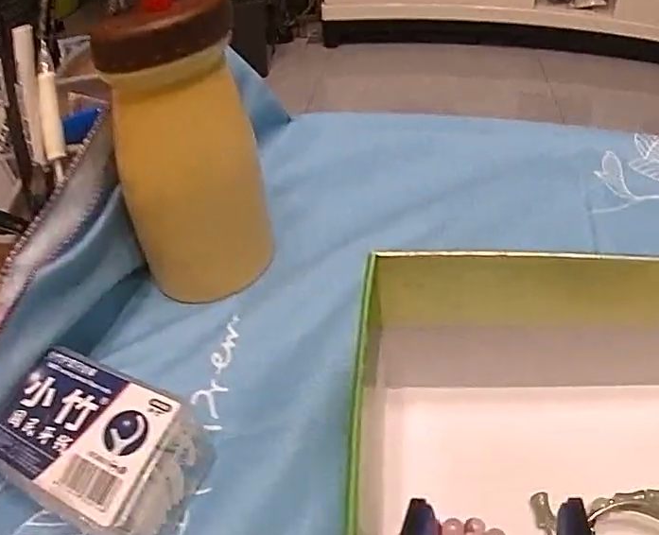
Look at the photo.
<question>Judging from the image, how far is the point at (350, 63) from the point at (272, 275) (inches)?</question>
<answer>Around 56.4 inches</answer>
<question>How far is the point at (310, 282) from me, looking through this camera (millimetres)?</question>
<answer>Around 284 millimetres</answer>
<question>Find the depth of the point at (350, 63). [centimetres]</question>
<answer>Around 159.8 centimetres</answer>
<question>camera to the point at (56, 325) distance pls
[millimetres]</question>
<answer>Around 237 millimetres</answer>
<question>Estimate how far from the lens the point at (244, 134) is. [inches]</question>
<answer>Around 10.3 inches</answer>
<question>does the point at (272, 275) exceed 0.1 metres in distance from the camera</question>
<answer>Yes</answer>
